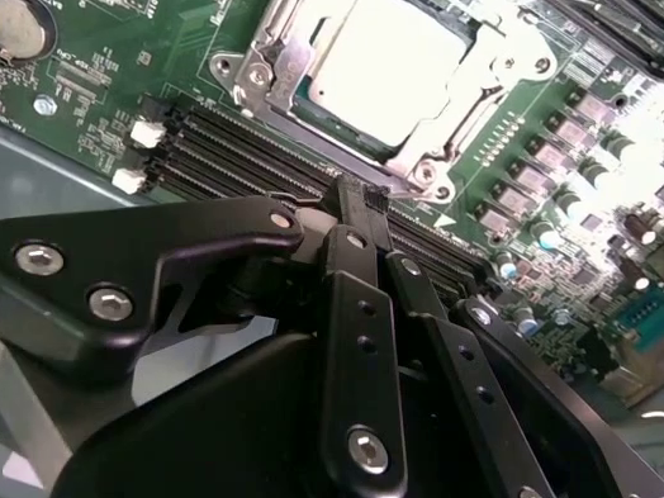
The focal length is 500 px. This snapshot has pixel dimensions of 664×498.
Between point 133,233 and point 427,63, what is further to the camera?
point 427,63

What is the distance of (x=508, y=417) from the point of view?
83 millimetres

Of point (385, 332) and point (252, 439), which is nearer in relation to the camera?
point (252, 439)

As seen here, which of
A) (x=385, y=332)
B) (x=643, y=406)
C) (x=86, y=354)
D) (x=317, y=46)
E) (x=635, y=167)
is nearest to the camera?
(x=86, y=354)

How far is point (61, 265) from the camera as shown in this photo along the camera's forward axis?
0.072m

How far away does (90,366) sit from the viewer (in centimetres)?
6.7

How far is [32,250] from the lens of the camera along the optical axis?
71mm

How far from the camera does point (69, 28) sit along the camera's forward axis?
0.545 ft

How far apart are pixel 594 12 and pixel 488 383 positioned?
13.3cm

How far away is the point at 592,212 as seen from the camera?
19.9 cm

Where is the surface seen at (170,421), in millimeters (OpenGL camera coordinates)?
(-21, -22, -64)

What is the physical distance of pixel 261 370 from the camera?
3.08 inches

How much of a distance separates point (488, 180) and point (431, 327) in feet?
0.359

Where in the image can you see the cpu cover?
(488, 37)

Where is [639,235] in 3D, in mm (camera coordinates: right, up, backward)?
(117, 5, -194)

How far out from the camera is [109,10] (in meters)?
0.163

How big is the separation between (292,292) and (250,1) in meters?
0.105

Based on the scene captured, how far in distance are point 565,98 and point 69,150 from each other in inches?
7.30
